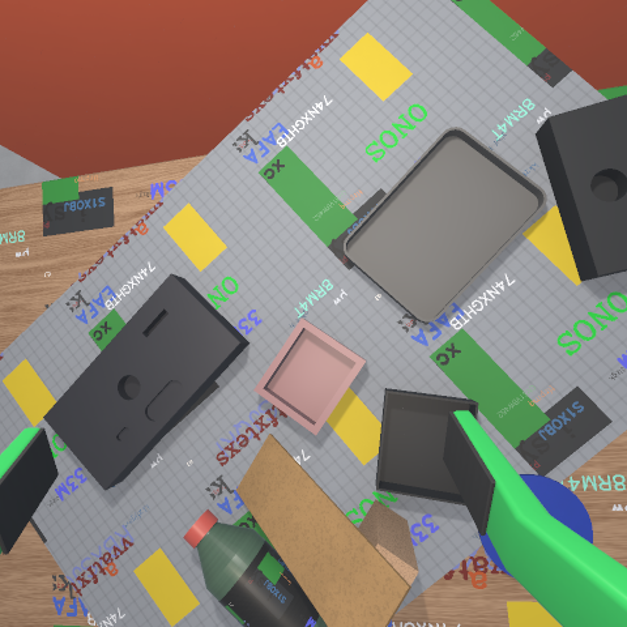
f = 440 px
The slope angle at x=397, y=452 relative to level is 0°.
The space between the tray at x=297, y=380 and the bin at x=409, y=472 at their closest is 2.7 cm.
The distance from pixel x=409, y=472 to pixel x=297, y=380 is 12.5 cm.
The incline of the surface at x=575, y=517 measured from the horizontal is 0°.
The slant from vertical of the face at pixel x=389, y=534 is 0°.
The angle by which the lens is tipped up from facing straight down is 8°.
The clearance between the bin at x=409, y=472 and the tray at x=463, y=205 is 6.1 cm.
